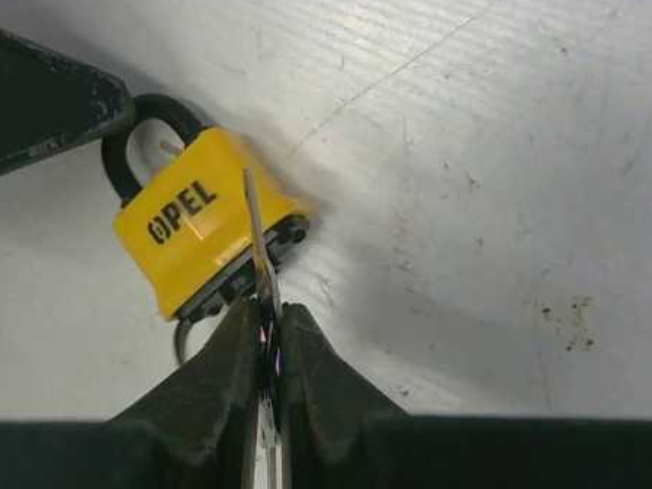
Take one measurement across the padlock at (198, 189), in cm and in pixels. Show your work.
True size ≈ 4.5 cm
Opposite edges: (132, 256), (244, 144)
Apparent size = √((244 - 132)² + (256 - 144)²) = 158 px
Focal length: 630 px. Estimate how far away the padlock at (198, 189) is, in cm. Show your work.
Distance from the camera = focal length · true size / apparent size = 630 · 4.5 / 158 = 17.9 cm
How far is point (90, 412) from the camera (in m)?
0.232
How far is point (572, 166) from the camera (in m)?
0.162
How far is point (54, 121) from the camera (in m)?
0.166
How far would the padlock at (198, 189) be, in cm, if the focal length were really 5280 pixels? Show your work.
Distance from the camera = focal length · true size / apparent size = 5280 · 4.5 / 158 = 150.4 cm
